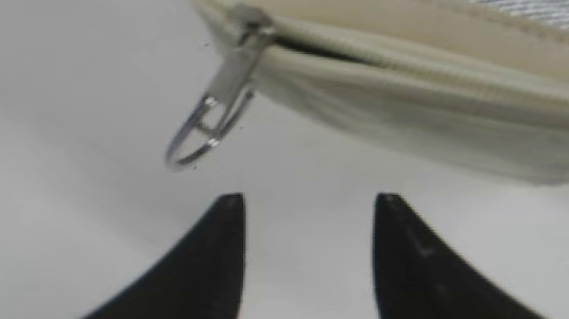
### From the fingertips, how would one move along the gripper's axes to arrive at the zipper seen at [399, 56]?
Right: 19 mm, up: 43 mm, forward: 4 mm

